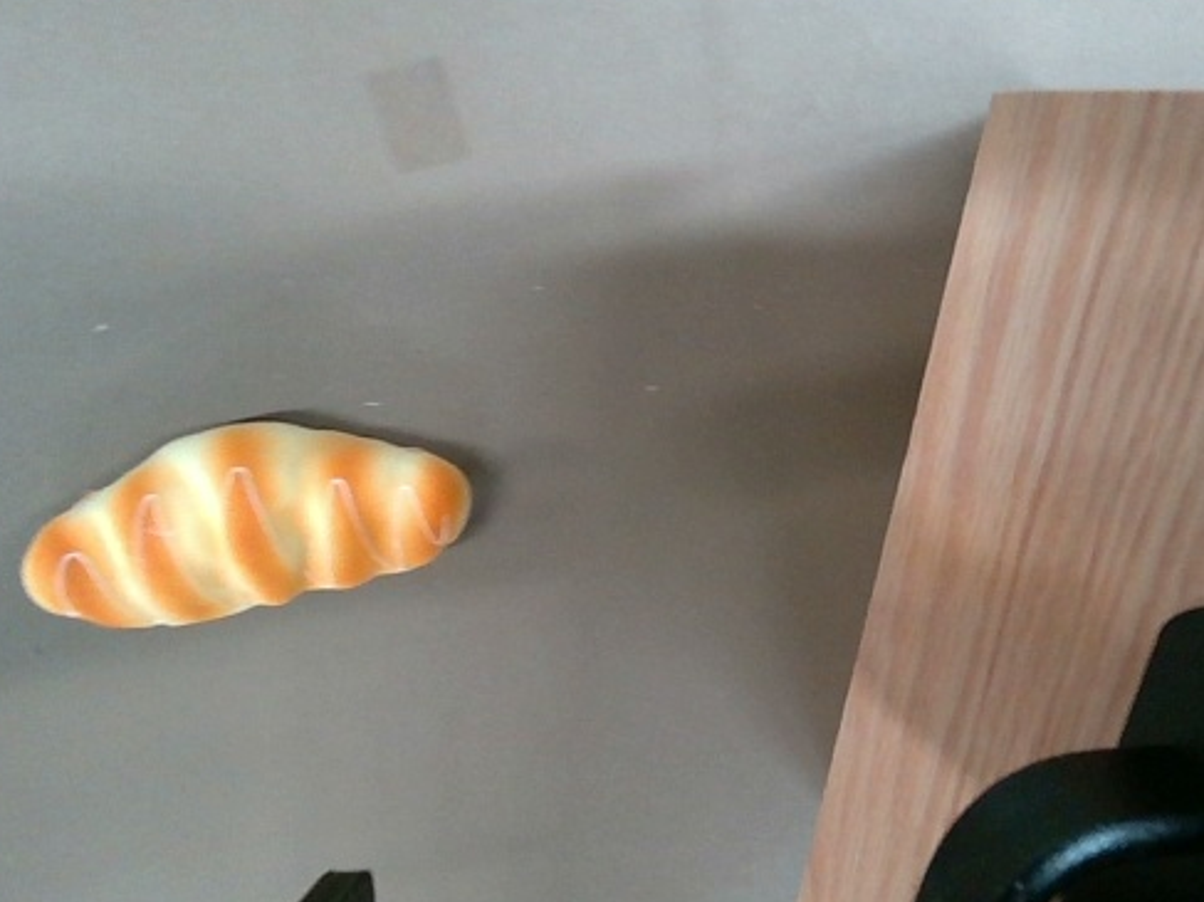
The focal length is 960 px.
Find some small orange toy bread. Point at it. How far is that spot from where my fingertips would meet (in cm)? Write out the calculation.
Where the fingertips would meet: pixel (651, 837), depth ≈ 16.3 cm
Small orange toy bread: pixel (255, 515), depth ≈ 29.7 cm
Forward = object depth - fingertip depth = 29.7 - 16.3 = 13.4 cm
Right of the fingertips ≈ -13.3 cm
Down from the fingertips ≈ -5.7 cm
Straight-line distance = √(forward² + right² + down²) = √(13.4² + (-13.3)² + (-5.7)²) = 19.7 cm
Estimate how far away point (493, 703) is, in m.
0.385
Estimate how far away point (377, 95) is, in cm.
29.0
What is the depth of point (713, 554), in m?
0.384
